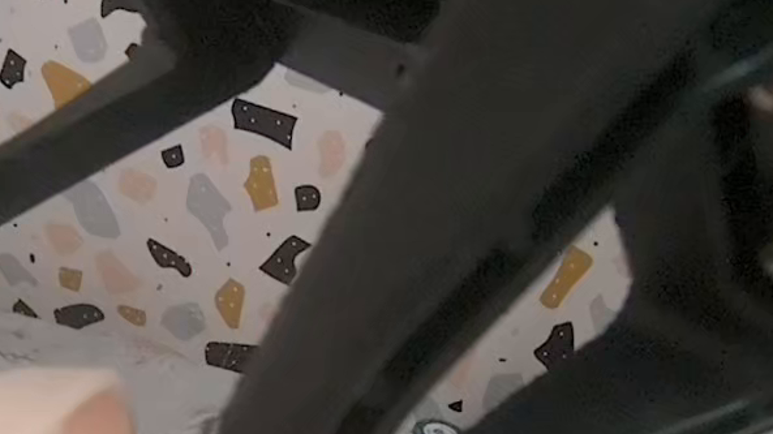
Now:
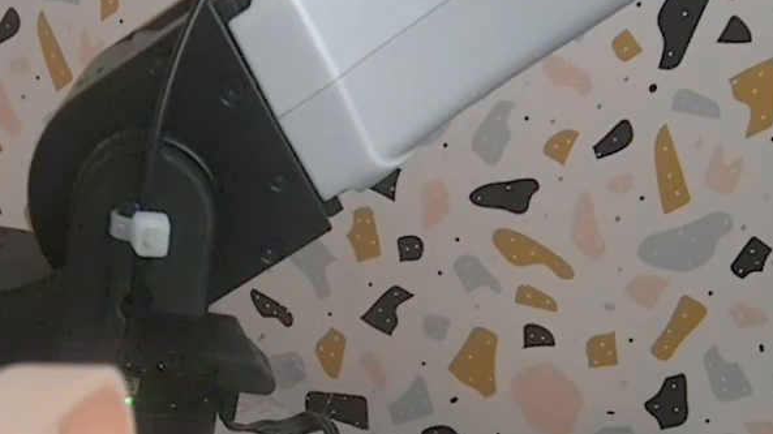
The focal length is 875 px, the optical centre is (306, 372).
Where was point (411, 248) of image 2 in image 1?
[308, 198]
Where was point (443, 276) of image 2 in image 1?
hidden
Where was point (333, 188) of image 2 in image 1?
moved
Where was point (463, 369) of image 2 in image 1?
hidden
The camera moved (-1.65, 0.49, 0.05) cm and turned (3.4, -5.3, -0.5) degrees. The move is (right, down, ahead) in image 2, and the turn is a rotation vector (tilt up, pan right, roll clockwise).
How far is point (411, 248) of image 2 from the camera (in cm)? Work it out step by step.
In image 1: (308, 198)
Lens distortion: small, but non-square pixels can throw off triangulation
Depth ≈ 70.4 cm
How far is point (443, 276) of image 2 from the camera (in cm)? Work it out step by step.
In image 1: hidden, so can't triangulate
Depth ≈ 70.7 cm
